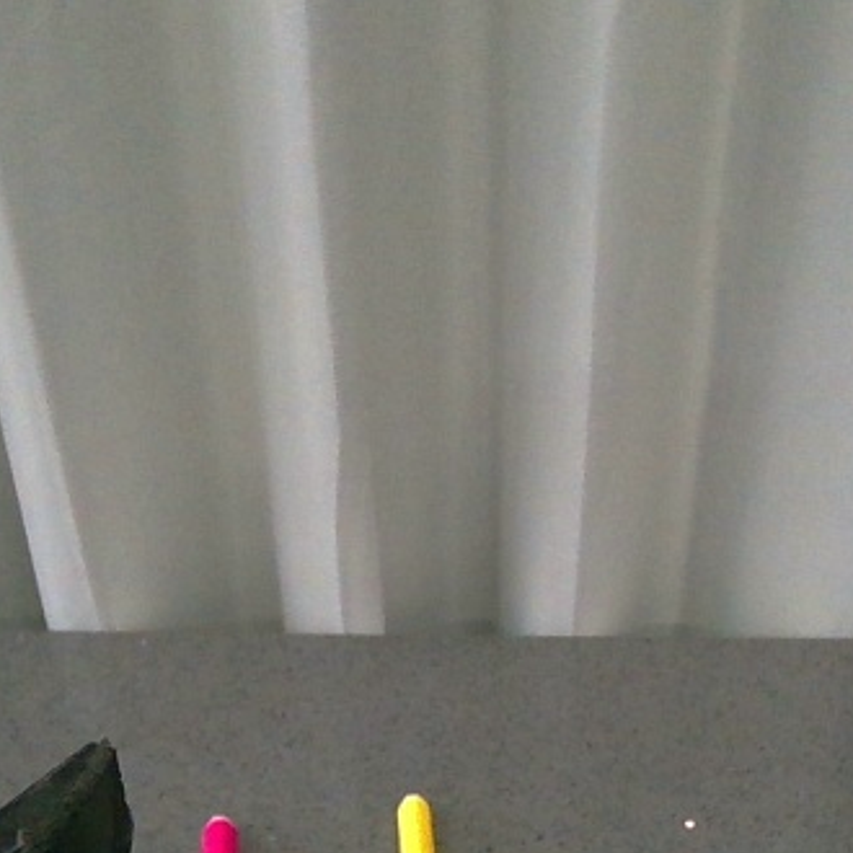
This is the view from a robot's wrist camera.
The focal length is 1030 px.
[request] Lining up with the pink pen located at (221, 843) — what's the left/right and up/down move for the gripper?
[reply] left by 11.4 cm, down by 28.8 cm
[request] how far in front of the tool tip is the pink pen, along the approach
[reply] 26.7 cm
